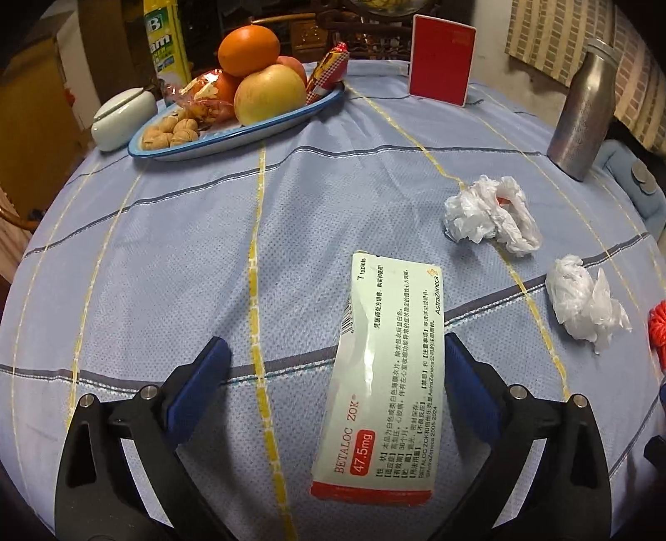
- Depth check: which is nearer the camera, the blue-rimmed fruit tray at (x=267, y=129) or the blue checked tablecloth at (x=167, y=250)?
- The blue checked tablecloth
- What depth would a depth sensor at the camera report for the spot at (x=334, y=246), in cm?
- 14.9 centimetres
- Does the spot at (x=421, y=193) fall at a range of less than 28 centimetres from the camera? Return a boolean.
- True
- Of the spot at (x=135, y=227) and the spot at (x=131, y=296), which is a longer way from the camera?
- The spot at (x=135, y=227)
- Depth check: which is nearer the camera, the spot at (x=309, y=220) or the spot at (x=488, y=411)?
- The spot at (x=488, y=411)
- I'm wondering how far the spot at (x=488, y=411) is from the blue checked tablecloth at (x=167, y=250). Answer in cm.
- 20.0 centimetres
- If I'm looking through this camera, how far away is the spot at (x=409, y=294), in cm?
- 12.0 centimetres
